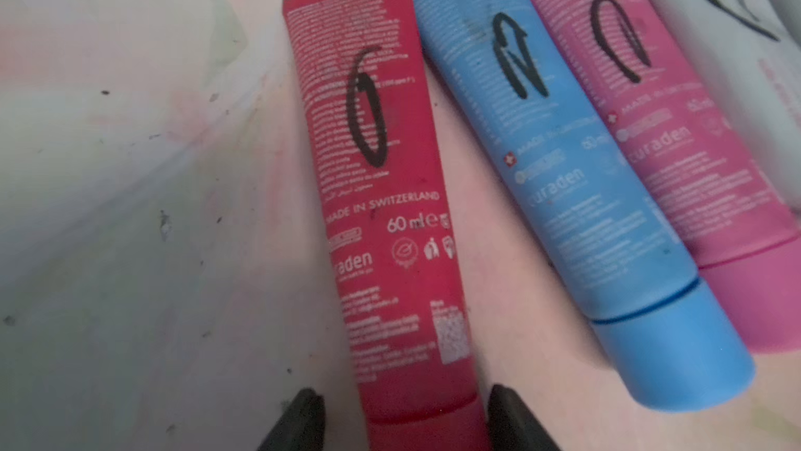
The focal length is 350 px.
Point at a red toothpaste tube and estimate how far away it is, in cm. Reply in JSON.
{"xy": [387, 211], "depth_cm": 8.9}
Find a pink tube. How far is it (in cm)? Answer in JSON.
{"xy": [675, 128], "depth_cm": 9.8}
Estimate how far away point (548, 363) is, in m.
0.102
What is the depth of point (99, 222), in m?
0.107
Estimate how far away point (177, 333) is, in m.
0.100
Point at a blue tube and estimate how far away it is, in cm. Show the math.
Location: (555, 161)
Endpoints: (520, 210), (620, 149)
Size in pixels = sqrt((620 - 520)**2 + (210 - 149)**2) = 117 px
True size ~ 3.1 cm
Distance from the camera = focal length * true size / size in pixels = 350 * 3.1 / 117 = 9.3 cm
